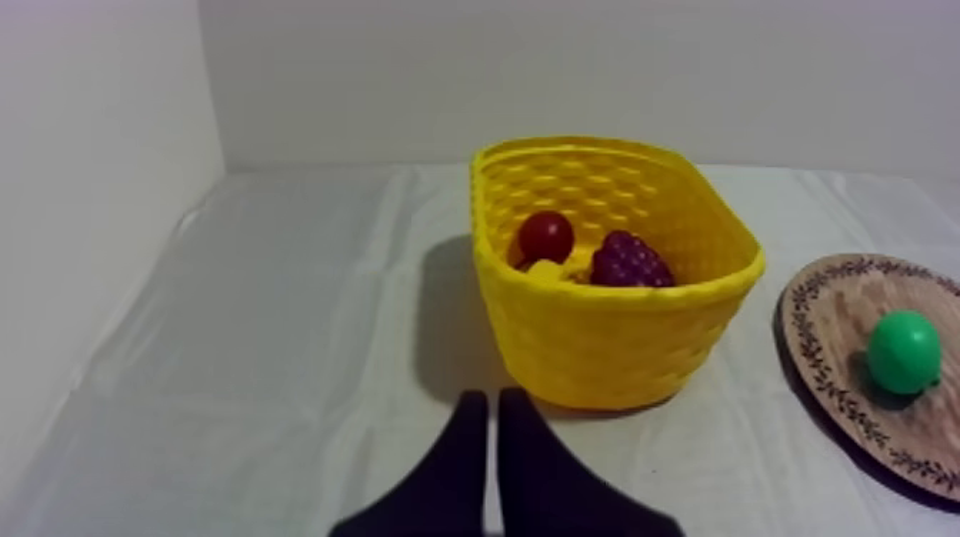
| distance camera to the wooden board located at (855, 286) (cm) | 43.6 |
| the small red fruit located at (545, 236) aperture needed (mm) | 46 |
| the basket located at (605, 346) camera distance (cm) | 30.5 |
